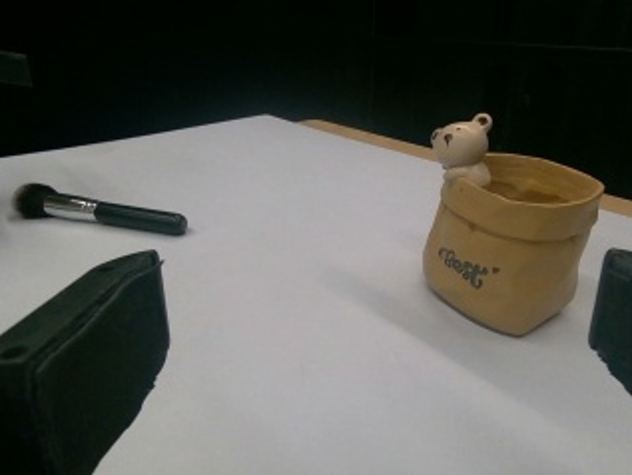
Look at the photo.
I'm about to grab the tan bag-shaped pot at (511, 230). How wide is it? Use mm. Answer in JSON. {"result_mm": 73}
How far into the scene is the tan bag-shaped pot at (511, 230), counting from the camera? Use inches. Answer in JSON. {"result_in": 8.0}
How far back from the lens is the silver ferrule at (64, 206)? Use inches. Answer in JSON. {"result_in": 14.0}
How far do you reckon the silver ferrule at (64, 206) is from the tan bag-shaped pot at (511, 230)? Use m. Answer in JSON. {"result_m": 0.343}
